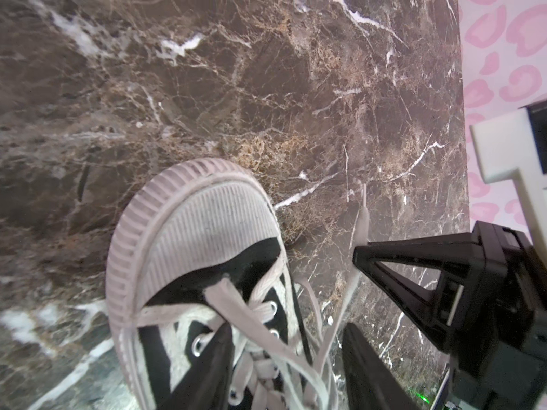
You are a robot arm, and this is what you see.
Q: Check which of the spot at (448, 214) and the spot at (358, 158) is farther from the camera.
A) the spot at (448, 214)
B) the spot at (358, 158)
A: A
Q: Does the spot at (389, 291) or the spot at (78, 32) sit farther from the camera?
A) the spot at (78, 32)
B) the spot at (389, 291)
A: B
Q: Guess how far the spot at (25, 290) is from the lens.
A) 2 centimeters
B) 5 centimeters
C) 11 centimeters
A: C
Q: How far does the spot at (124, 22) lie from the point of view of this shot?
A) 25 centimeters
B) 6 centimeters
C) 3 centimeters
D) 12 centimeters
A: D
Q: Estimate the camera's range to the spot at (379, 254).
A) 17 centimeters
B) 28 centimeters
A: A
